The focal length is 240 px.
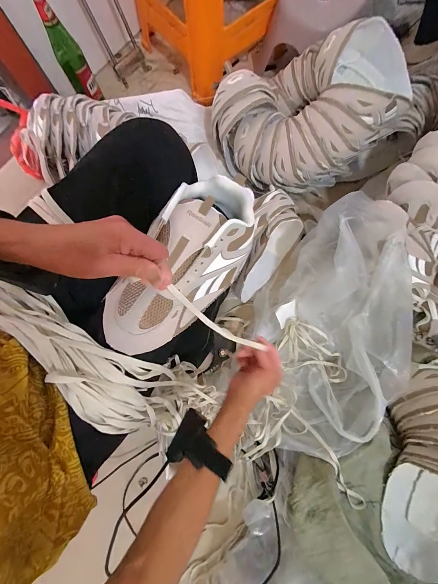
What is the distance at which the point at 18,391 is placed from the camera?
25.7 cm

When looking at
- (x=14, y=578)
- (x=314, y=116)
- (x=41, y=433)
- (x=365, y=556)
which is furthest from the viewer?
(x=314, y=116)

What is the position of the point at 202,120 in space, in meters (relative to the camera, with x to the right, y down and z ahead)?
(-0.045, -0.458, 0.649)

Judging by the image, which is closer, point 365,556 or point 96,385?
point 96,385

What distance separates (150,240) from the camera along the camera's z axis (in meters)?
0.228

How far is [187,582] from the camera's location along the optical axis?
54.7cm

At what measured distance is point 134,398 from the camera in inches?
12.25

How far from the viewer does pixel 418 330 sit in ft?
1.913

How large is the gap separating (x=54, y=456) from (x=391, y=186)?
0.714m

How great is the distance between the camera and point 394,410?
0.507 m

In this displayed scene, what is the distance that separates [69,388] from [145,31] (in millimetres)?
1182

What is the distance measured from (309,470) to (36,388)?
49.3cm

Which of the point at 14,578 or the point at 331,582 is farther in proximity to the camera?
the point at 331,582

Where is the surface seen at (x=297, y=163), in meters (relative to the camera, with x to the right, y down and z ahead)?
(0.181, -0.295, 0.560)

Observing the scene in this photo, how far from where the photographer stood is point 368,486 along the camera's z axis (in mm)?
491

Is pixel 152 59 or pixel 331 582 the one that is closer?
pixel 331 582

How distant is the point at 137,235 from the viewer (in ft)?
0.721

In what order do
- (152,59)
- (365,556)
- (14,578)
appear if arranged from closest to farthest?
(14,578)
(365,556)
(152,59)

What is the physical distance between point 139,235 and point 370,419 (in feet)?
1.827

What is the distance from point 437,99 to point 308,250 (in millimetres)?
573

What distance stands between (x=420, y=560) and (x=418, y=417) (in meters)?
0.279

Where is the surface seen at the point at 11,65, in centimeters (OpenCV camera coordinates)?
(-55.8, -60.7, 65.3)

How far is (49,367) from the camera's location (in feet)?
0.924
